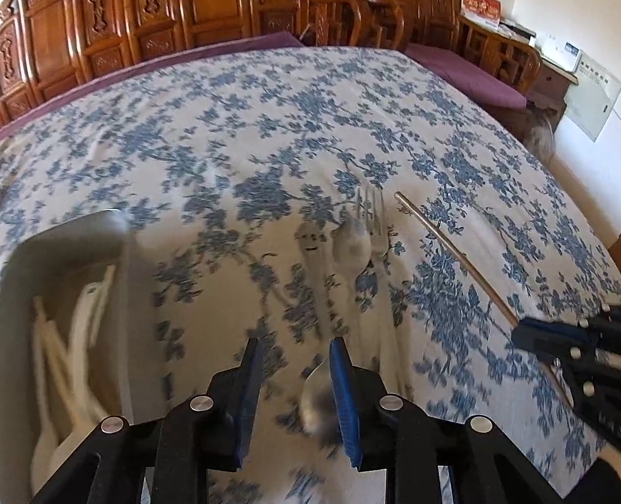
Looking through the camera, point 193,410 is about 7 cm away.
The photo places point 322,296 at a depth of 20 cm.
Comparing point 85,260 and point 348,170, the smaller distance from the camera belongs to point 85,260.
